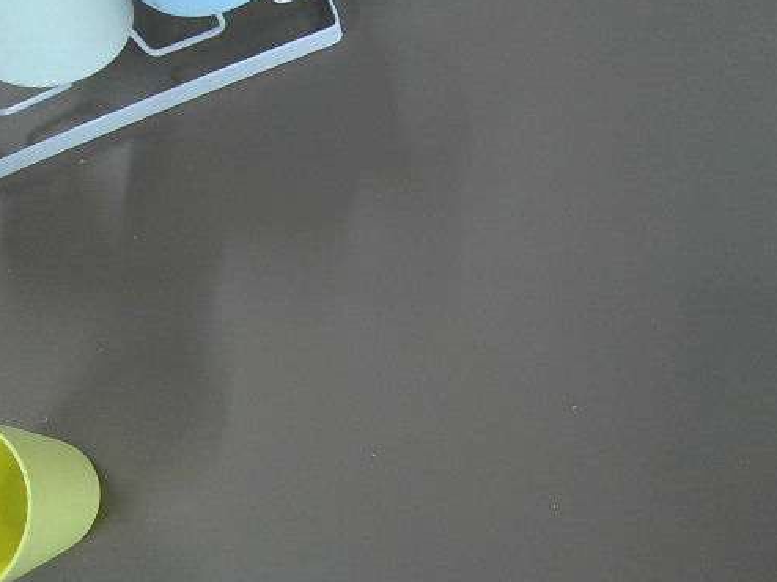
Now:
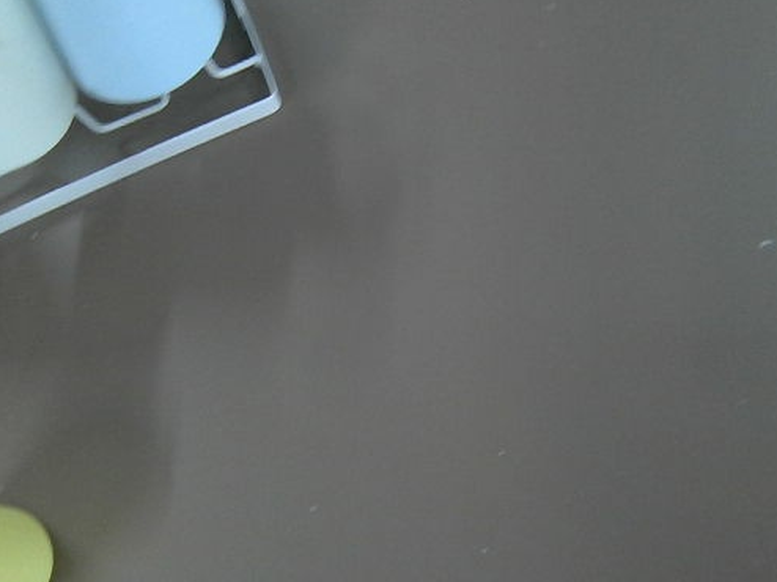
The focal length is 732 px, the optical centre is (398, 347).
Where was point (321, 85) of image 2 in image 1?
[386, 15]
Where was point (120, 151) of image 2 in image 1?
[172, 78]
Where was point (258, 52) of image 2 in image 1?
out of view
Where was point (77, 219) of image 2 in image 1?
[128, 146]
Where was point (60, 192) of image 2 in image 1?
[111, 117]
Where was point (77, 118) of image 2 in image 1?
[132, 39]
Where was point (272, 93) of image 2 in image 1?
[334, 23]
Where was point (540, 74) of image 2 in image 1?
[617, 11]
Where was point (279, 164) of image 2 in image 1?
[339, 96]
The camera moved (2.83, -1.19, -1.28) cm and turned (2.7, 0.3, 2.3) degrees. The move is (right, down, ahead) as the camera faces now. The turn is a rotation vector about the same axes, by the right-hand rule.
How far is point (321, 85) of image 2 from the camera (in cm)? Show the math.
Match in image 1: (386, 15)
Lens distortion: small
Corrected for the turn = (386, 15) rotated by (-2.7, -0.3, -2.3) degrees = (370, 57)
Disparity in x = 370 - 321 = 49 px
Pixels from centre = 370 - 398 = -28 px
Depth = (focal length × move right - pixels from centre × move ahead) / disparity = (732 × 2.83 - (-28) × (-1.28)) / 49 = (2071.56 - 35.84) / 49 = 2035.72 / 49 = 41.5 cm
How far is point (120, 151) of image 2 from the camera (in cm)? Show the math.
Match in image 1: (172, 78)
Lens distortion: small
Corrected for the turn = (172, 78) rotated by (-2.7, -0.3, -2.3) degrees = (162, 125)
Disparity in x = 162 - 120 = 42 px
Pixels from centre = 162 - 398 = -236 px
Depth = (focal length × move right - pixels from centre × move ahead) / disparity = (732 × 2.83 - (-236) × (-1.28)) / 42 = (2071.56 - 302.08) / 42 = 1769.48 / 42 = 42.1 cm
